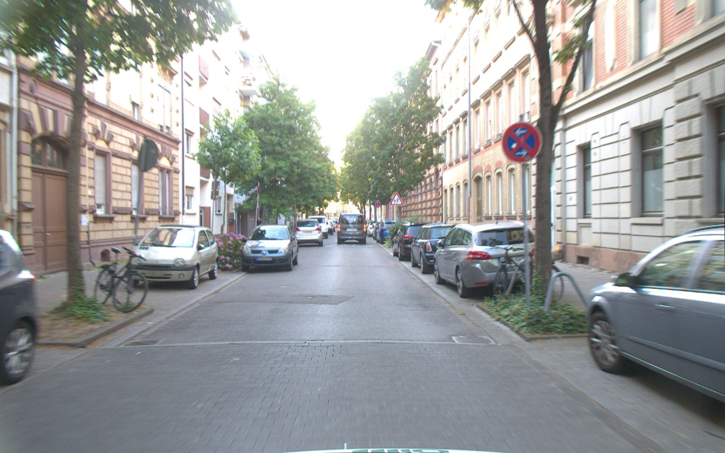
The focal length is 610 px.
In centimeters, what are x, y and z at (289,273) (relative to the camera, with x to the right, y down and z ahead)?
(-240, 146, 1852)

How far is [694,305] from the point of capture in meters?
4.66

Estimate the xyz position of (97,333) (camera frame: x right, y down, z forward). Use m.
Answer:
(-3.84, 1.49, 8.64)

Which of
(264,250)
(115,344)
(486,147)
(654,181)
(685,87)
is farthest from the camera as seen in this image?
(486,147)

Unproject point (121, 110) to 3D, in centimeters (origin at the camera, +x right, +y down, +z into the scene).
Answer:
(-887, -386, 2189)

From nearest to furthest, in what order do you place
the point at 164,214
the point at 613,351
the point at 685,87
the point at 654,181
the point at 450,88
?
the point at 613,351 → the point at 685,87 → the point at 654,181 → the point at 164,214 → the point at 450,88

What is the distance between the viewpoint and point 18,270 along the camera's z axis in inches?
244

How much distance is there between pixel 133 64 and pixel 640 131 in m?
11.7

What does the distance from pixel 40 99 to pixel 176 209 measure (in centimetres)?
1321

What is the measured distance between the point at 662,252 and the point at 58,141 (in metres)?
16.6

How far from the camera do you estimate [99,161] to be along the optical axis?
20.4 metres

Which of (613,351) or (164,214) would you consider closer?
(613,351)

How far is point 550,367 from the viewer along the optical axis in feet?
21.8

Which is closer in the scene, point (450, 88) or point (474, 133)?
point (474, 133)

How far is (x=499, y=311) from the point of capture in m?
9.89

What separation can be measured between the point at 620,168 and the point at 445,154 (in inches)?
1103

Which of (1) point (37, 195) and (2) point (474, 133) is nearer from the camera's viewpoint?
(1) point (37, 195)

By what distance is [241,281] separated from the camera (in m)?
16.6

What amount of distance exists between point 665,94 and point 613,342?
344 inches

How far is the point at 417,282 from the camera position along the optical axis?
15754 mm

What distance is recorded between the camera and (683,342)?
4833 millimetres

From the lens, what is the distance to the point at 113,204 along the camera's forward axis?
69.2 ft

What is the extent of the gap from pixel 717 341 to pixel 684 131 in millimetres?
8983
